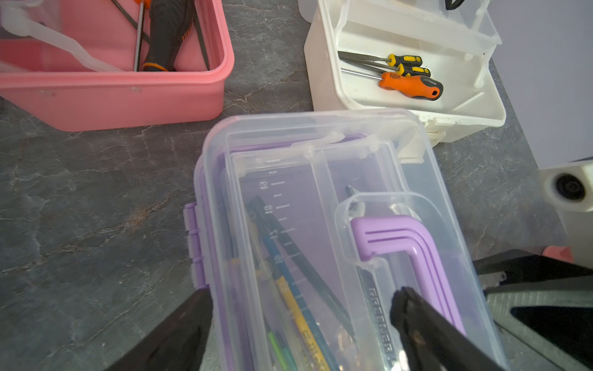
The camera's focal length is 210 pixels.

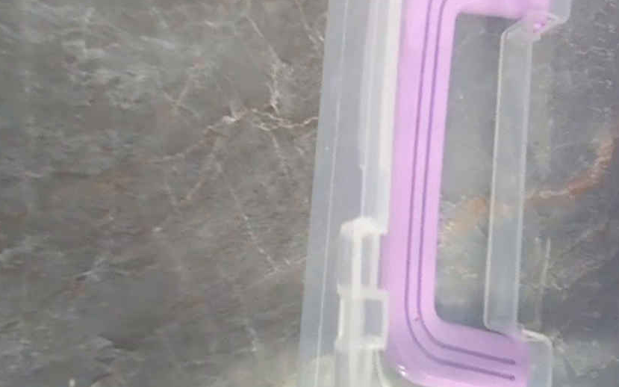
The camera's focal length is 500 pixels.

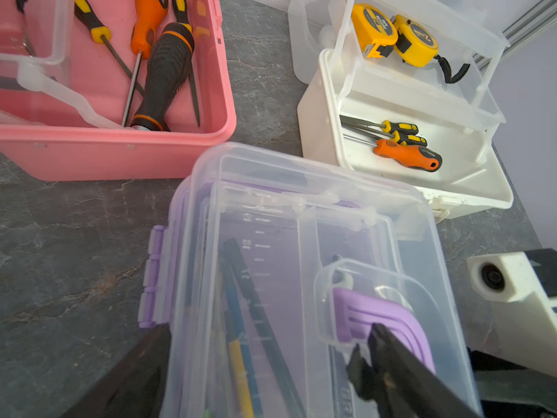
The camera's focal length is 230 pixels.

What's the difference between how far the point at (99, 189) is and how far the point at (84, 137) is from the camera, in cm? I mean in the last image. Around 5.6 centimetres deeper.
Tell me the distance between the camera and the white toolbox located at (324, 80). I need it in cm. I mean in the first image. Roughly 22.9 centimetres.
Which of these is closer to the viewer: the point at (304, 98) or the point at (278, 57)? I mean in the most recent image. Closer: the point at (304, 98)
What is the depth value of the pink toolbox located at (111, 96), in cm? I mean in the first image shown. Close to 14.7 centimetres.
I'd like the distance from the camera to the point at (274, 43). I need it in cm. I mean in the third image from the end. Looks like 27.5 centimetres.
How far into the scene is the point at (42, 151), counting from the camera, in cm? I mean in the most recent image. The point at (42, 151) sits about 13.3 centimetres away.
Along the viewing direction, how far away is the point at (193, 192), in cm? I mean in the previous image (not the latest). 13.3 centimetres or so.
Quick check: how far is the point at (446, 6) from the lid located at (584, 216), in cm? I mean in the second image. 8.6 centimetres or so.
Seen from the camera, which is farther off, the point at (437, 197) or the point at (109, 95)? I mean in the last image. The point at (437, 197) is the farther one.
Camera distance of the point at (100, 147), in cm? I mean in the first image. 18.2 centimetres from the camera.
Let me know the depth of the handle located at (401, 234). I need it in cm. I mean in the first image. Estimated at 11.5 centimetres.
